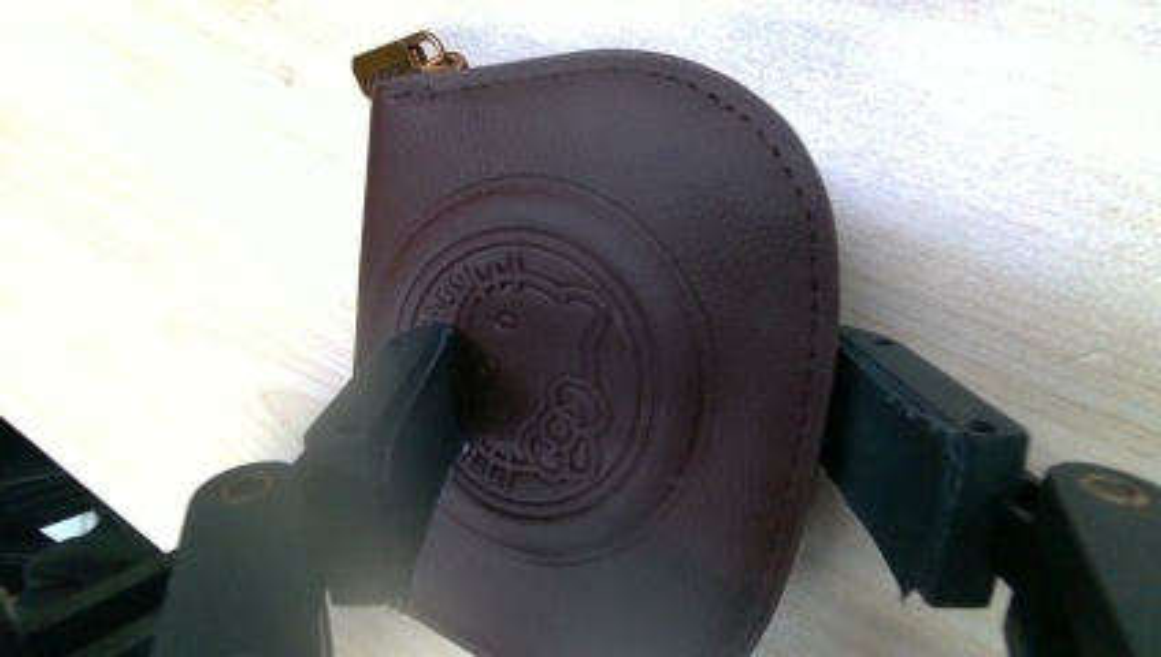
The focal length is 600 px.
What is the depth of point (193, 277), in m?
0.165
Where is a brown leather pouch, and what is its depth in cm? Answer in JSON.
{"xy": [598, 225], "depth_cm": 9.0}
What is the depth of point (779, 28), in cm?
10.0
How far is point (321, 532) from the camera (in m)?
0.065
